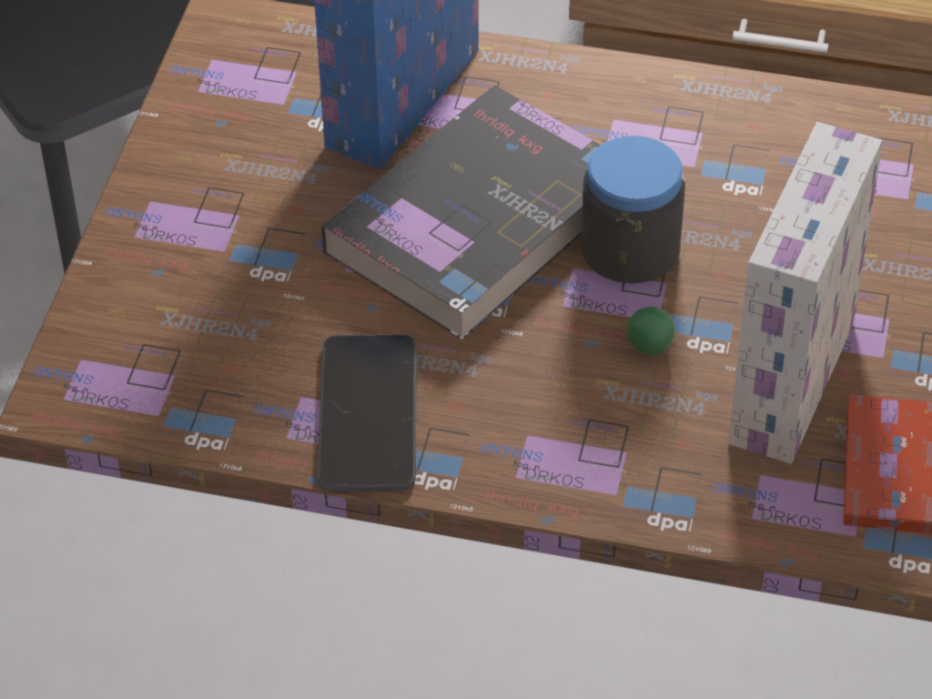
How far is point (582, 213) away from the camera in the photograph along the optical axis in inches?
81.84

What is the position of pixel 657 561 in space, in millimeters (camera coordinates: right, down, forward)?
(148, 163, 1921)

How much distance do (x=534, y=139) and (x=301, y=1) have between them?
89.8cm

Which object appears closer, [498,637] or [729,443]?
[729,443]

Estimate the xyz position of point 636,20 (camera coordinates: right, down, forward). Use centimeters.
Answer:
(22.7, -43.7, 331.3)

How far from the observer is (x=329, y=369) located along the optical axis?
2.03 m

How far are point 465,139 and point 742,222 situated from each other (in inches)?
9.83

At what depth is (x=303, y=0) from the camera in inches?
117.88

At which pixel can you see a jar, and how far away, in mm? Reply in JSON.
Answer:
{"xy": [633, 209], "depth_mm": 2029}

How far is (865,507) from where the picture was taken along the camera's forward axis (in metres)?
1.92

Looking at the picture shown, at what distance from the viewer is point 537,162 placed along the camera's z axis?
214.6 centimetres

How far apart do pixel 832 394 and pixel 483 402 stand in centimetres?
28.2

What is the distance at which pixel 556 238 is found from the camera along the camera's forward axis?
2.11 m

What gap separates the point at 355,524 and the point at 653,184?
1112mm

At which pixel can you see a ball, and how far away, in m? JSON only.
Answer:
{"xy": [650, 330], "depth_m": 2.016}

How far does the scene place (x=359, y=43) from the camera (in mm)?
2089

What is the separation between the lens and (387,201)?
2.12 metres

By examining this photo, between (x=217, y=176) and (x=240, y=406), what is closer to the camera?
(x=240, y=406)

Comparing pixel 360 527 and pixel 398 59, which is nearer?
pixel 398 59
